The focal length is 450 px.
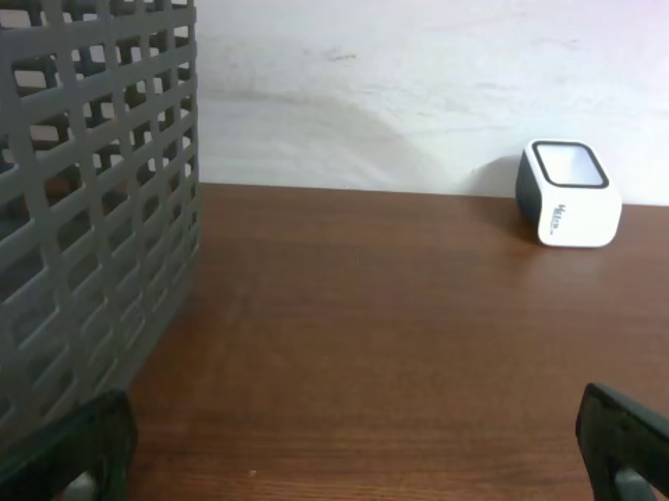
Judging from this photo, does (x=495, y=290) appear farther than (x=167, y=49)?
Yes

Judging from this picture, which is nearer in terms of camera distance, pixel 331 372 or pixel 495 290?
pixel 331 372

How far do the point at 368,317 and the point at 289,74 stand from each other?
1.131ft

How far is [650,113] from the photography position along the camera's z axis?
0.55 meters

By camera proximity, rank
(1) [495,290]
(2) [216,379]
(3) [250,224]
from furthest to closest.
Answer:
(3) [250,224], (1) [495,290], (2) [216,379]

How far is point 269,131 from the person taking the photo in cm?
60.7

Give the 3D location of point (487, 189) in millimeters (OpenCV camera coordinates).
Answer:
(212, -84, 618)

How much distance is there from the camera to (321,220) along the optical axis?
1.791 ft

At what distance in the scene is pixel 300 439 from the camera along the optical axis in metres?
0.28

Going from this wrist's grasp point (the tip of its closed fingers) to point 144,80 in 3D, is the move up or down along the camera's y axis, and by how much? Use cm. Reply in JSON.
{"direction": "up", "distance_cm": 12.9}

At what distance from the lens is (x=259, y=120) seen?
60.1 centimetres

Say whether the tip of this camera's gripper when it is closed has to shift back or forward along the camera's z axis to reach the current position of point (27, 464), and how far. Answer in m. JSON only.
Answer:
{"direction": "back", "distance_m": 0.027}

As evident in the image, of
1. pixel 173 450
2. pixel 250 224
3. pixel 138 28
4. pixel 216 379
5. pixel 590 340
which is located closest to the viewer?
pixel 138 28

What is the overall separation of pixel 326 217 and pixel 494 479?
1.162ft

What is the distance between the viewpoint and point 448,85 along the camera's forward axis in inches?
21.99

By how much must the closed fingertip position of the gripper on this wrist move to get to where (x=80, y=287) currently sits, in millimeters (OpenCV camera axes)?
(-127, -16, 129)

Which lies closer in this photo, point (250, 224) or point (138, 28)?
point (138, 28)

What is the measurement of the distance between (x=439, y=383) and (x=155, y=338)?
20.8cm

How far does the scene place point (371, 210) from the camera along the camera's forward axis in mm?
572

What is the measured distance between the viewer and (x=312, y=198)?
0.60 metres

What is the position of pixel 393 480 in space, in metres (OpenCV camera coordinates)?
(0.034, 0.134, 0.259)

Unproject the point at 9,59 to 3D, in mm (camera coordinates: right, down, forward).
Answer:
(-111, -65, 159)

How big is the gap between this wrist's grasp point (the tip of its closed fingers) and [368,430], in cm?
21.1

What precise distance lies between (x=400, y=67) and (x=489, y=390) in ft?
1.33

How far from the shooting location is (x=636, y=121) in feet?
1.83

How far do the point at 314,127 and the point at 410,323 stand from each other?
1.072 feet

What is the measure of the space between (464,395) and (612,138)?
0.45 metres
